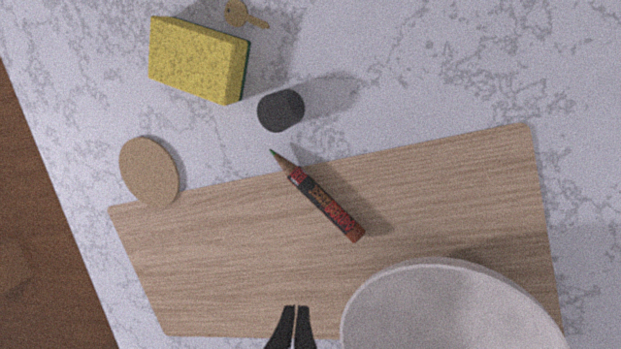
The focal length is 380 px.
The distance from the fingertips to the marker is 215 mm.
Along where the gripper points, the separation between its tips and the bowl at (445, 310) is 206 mm.
Measured against the claw, the sponge lies left.
Getting the TCP in line with point (169, 39) takes 132 mm to the left and 146 mm up.
In the gripper's forward direction, the gap from the tips to the sponge measures 215 mm.
Pointing the fingers straight at the key calls for a shift of 64 mm to the left and 167 mm up.
The cylinder lies roughly 215 mm from the fingertips.
